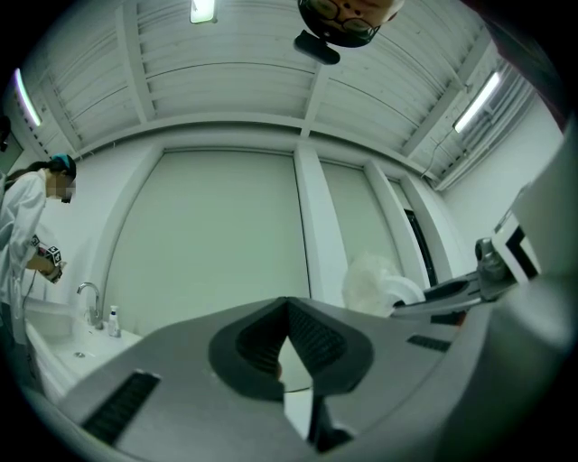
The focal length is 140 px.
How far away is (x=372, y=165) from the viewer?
1815mm

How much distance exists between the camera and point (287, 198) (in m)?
1.31

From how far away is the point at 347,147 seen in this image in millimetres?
1783

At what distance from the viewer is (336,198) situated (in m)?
1.49

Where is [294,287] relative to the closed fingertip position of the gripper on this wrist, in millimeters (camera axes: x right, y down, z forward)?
(30, 361, 807)

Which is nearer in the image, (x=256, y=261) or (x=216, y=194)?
(x=256, y=261)

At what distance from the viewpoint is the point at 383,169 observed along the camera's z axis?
202.6 centimetres

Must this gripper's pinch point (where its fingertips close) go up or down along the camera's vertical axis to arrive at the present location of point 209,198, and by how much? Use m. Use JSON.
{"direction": "up", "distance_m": 0.327}

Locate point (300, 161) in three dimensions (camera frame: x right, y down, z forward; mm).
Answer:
(121, -761, 1422)

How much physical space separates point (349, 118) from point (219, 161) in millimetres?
1891

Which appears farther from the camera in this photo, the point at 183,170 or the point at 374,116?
the point at 374,116

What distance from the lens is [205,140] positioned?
135.7 cm

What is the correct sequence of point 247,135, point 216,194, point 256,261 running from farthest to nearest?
point 247,135 > point 216,194 > point 256,261

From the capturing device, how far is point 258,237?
3.436ft

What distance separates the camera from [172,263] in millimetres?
780

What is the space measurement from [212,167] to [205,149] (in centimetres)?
41.6

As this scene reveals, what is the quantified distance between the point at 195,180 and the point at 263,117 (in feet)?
3.61

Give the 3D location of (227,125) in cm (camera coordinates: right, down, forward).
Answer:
(-81.8, -135.9, 143.9)

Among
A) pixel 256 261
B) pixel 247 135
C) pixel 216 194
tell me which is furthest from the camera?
pixel 247 135

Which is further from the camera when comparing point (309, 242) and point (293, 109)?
point (293, 109)

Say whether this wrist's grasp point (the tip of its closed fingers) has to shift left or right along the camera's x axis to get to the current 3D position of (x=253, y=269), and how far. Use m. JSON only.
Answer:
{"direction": "left", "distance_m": 0.262}

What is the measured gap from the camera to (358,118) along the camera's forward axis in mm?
1565

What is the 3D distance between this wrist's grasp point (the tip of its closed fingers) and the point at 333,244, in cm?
91.6

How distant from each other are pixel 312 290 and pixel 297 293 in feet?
0.35

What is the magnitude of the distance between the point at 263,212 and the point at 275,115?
1.26 meters

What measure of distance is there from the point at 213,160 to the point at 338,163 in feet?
5.61

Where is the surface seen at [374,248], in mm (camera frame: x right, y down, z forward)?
(870, 201, 1256)
